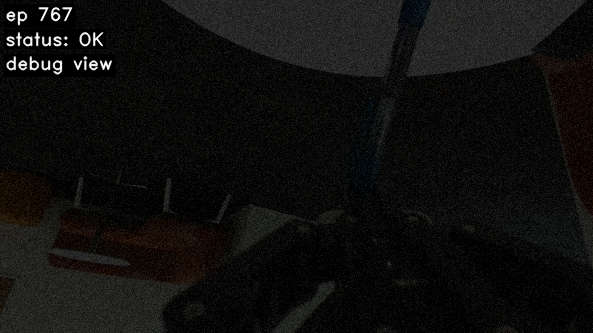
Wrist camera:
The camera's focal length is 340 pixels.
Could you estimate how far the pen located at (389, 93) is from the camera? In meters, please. That's 0.15m.
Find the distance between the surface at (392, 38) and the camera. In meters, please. 0.37m, roughly.
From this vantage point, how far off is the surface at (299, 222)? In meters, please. I'd estimate 0.12m.
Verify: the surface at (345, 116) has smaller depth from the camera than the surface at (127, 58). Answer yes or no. no
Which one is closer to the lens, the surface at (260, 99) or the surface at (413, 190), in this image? The surface at (260, 99), it seems.
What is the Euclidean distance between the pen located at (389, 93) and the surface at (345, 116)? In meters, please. I get 1.86m.
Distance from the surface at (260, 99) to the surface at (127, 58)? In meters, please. Around 0.68m.
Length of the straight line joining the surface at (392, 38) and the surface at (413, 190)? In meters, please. 2.76m
